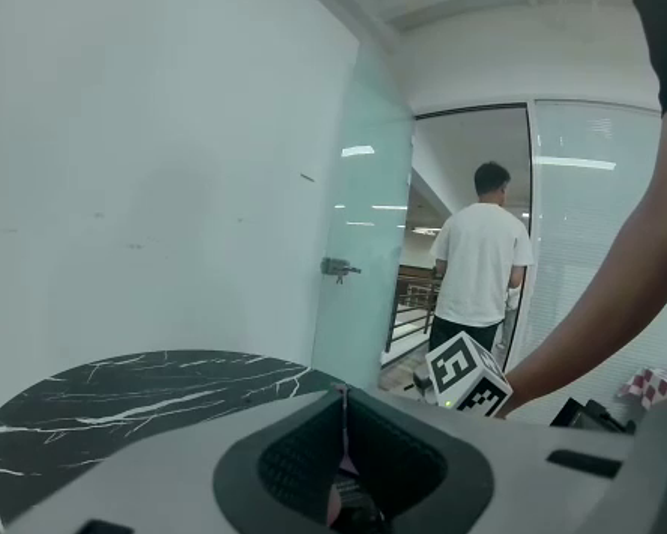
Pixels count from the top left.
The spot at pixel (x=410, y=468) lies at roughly 2.2 in from the camera.
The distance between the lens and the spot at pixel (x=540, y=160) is 37.7 in.
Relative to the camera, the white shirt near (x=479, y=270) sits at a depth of 43.0 in.
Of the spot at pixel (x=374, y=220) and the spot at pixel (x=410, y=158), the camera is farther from the spot at pixel (x=410, y=158).
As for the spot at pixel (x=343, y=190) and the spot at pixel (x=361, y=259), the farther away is the spot at pixel (x=361, y=259).
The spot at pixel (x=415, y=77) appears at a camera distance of 54.8 in.
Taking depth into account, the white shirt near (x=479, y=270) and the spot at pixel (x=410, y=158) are 37.1 in apart.
